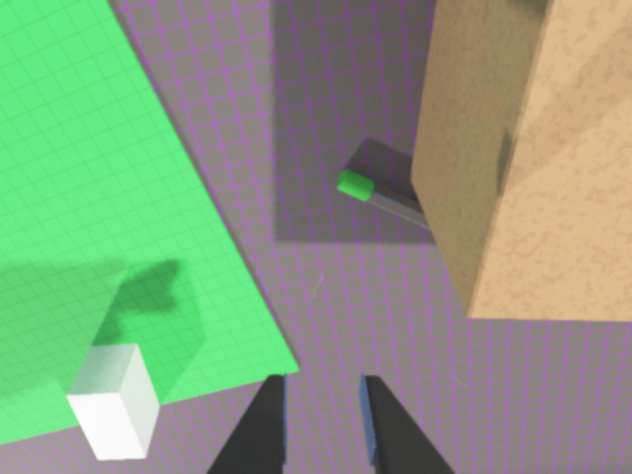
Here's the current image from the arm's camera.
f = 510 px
Prompt: How far does the camera sit from the surface at (539, 219)? A rough figure will do.
Response: About 13 centimetres

Prompt: how far the surface at (317, 275) from the block near (115, 402)
A rough figure will do.
Response: About 12 centimetres

Prompt: Depth-wise, which is further back, the surface at (195, 49) or the surface at (511, 431)?
Response: The surface at (511, 431)

Prompt: How far back from the lens is the surface at (541, 196)? A rough figure will do.
Response: About 13 centimetres

Prompt: I'd like the distance from the camera to the surface at (379, 237). A rough figure will do.
Response: About 24 centimetres

Prompt: The block near (115, 402) is how far from the camera? A rough figure will do.
Response: About 24 centimetres

